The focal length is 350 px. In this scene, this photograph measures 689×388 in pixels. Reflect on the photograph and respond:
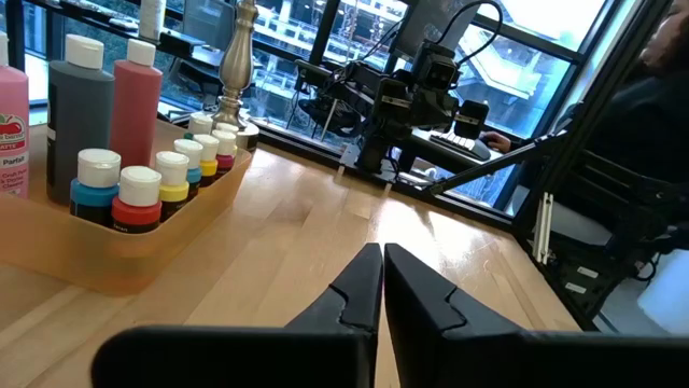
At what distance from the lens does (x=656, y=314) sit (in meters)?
2.817

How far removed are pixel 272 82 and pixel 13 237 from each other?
10.944ft

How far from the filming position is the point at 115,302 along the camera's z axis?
0.274 metres

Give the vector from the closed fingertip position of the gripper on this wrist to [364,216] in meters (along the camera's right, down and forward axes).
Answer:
(0.018, 0.012, 0.480)

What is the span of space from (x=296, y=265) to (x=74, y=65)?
0.940ft

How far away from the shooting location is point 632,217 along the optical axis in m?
0.730

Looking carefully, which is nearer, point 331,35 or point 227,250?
point 227,250

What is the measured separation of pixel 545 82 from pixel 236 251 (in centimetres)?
383.0

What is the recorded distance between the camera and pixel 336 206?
582 millimetres

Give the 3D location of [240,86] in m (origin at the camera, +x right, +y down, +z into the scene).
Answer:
(-0.197, -0.204, 0.640)

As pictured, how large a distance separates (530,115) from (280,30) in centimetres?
258.9

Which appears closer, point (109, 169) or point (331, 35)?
point (109, 169)

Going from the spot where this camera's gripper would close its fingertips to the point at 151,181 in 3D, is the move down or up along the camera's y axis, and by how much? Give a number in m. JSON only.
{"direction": "up", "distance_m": 0.031}

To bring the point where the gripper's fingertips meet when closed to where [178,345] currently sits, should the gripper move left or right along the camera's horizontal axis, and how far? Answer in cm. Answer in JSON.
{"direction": "left", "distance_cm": 2.7}

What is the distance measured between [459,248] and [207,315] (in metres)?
0.438

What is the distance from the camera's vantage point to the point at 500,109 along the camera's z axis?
350.7 centimetres

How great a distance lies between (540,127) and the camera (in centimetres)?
349.2

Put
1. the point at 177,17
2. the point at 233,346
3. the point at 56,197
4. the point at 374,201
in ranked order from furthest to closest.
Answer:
the point at 177,17 → the point at 374,201 → the point at 56,197 → the point at 233,346

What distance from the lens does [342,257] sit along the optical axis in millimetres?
449

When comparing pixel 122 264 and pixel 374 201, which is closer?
pixel 122 264

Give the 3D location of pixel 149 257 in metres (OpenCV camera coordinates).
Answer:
(-0.160, 0.048, 0.279)

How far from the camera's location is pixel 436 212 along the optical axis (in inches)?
28.49

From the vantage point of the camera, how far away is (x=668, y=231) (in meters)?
0.714

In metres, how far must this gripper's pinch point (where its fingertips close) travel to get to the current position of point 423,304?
0.043

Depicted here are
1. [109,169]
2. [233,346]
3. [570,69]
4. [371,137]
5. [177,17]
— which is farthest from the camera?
[570,69]

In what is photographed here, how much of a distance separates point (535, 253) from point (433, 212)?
0.211 metres

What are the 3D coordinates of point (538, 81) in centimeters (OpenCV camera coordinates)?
(187.3, -113.8, 338.9)
